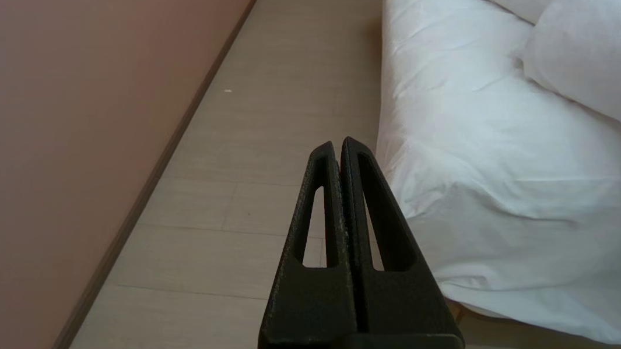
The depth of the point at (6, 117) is 64.4 cm.
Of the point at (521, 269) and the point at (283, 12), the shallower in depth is the point at (521, 269).
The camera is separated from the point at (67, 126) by 79.7 cm.
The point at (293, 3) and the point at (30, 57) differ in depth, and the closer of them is the point at (30, 57).
